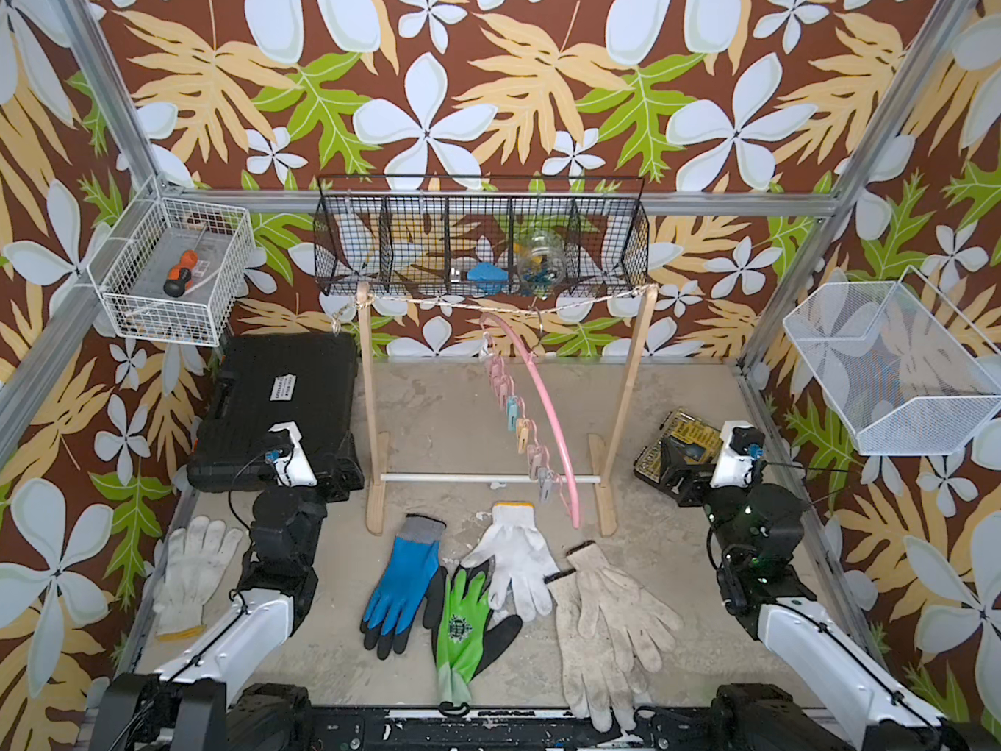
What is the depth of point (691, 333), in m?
1.221
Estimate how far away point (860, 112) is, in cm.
85.7
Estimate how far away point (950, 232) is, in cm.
74.7
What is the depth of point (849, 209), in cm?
95.0
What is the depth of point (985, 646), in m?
0.694
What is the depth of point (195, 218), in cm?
94.5
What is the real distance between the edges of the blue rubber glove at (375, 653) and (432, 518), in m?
0.233
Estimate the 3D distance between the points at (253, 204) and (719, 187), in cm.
82.5
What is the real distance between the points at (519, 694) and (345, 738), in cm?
25.6
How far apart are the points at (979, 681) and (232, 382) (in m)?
1.282
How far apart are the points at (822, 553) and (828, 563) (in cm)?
1.8
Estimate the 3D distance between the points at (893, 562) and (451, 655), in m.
0.707
